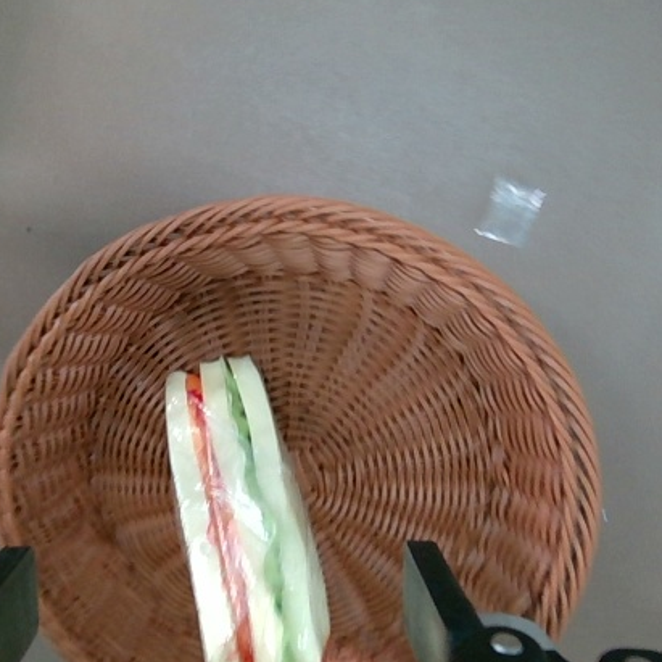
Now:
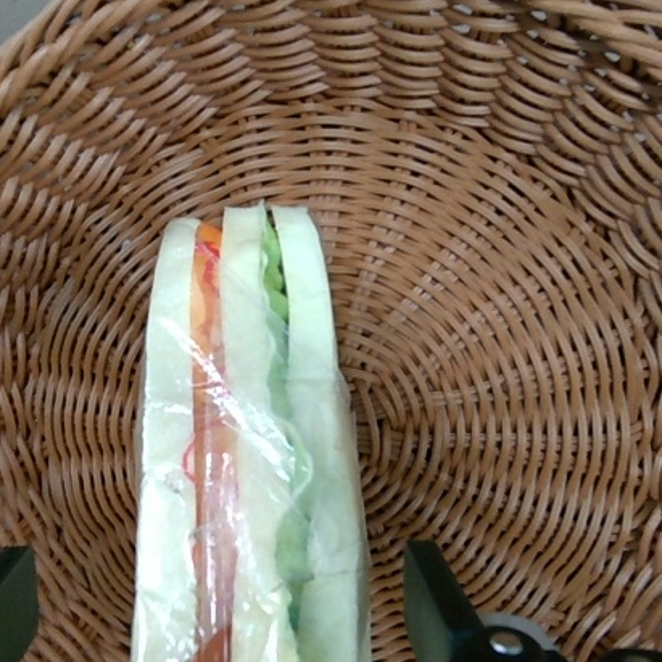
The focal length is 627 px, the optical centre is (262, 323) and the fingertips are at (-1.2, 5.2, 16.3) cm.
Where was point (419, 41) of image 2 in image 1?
[297, 251]
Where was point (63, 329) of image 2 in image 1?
[109, 443]
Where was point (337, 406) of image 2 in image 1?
[285, 484]
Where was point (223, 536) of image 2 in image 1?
[236, 572]
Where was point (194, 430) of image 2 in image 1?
[209, 516]
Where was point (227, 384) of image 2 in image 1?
[222, 484]
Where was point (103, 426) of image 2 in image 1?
[148, 499]
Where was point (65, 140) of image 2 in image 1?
[92, 337]
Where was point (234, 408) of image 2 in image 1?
[228, 499]
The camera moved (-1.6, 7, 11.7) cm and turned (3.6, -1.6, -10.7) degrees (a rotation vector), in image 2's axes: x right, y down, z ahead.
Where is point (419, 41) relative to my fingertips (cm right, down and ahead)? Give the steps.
Same point in image 1: (297, 251)
Lens distortion: small
Corrected for the turn = (297, 251) rotated by (-3.6, 1.6, 10.7) degrees = (323, 300)
Parallax in y = 300 − 41 = 259 px
Pixels from centre = 300 − 323 = -23 px
Depth = (focal length × move down − pixels from centre × move ahead) ÷ parallax = (627 × 7 − (-23) × 11.7) ÷ 259 = (4389 − (-269.1)) ÷ 259 = 4658.1 ÷ 259 = 18.0 cm
Right of the camera = (x − centre x) × depth ÷ focal length = (419 − 262) × 18.0 ÷ 627 = 4.5 cm
Down from the camera = (y − centre y) × depth ÷ focal length = (41 − 323) × 18.0 ÷ 627 = -8.1 cm
From the fingertips = (right, down, depth) − fingertips = (4.5, -8.1, 18.0) − (-1.2, 5.2, 16.3) = (5.7, -13.3, 1.7) cm
Is that point where the fingertips would close? no
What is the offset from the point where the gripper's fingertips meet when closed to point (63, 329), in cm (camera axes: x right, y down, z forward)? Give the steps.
Same point in image 1: (109, 443)
Lens distortion: small
Corrected for the turn = (109, 443) rotated by (-3.6, 1.6, 10.7) degrees = (102, 454)
Parallax in y = 454 − 329 = 125 px
Pixels from centre = 454 − 323 = 131 px
Depth = (focal length × move down − pixels from centre × move ahead) ÷ parallax = (627 × 7 − 131 × 11.7) ÷ 125 = (4389 − 1532.7) ÷ 125 = 2856.3 ÷ 125 = 22.9 cm
Right of the camera = (x − centre x) × depth ÷ focal length = (63 − 262) × 22.9 ÷ 627 = -7.3 cm
Down from the camera = (y − centre y) × depth ÷ focal length = (329 − 323) × 22.9 ÷ 627 = 0.2 cm
From the fingertips = (right, down, depth) − fingertips = (-7.3, 0.2, 22.9) − (-1.2, 5.2, 16.3) = (-6.1, -5.0, 6.6) cm
Is that point where the fingertips would close? no
